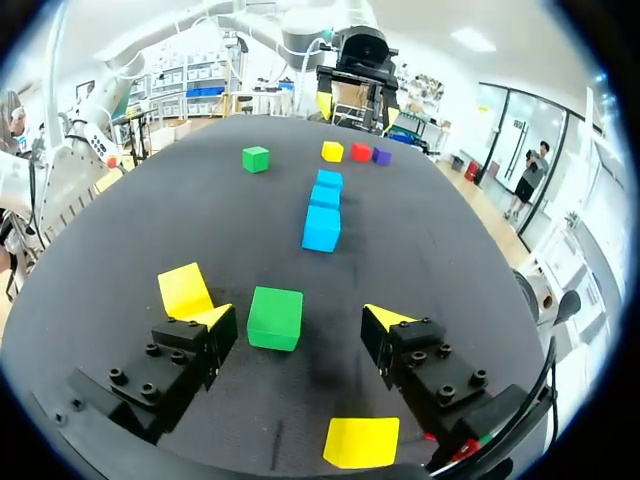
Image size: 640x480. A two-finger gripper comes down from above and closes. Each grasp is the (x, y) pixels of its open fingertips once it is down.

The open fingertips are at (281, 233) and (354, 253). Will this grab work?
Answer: Yes

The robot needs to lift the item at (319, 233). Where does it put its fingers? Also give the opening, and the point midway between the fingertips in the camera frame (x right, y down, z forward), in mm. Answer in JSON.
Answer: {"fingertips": [[292, 229], [346, 240]], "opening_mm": 52, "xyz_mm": [12, 2, 201]}

